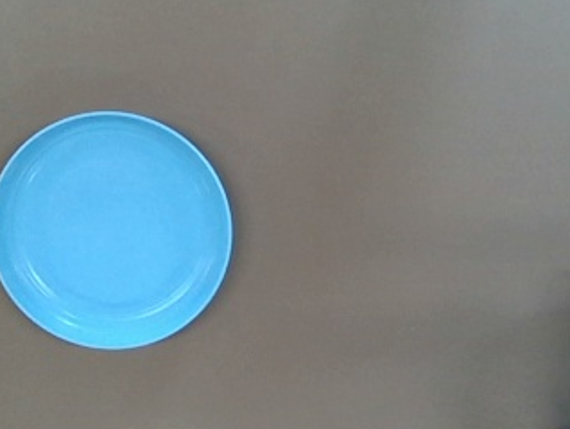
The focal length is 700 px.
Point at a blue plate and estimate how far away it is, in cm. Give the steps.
Pixel: (108, 216)
Edge pixels: (100, 347), (119, 111)
Size in the image = √((119 − 100)² + (347 − 111)²) = 237 px
True size ≈ 20.1 cm
Distance = focal length × true size ÷ size in the image = 700 × 20.1 ÷ 237 = 59.4 cm
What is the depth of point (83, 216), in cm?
58.2
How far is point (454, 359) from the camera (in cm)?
61.1
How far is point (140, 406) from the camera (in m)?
0.626
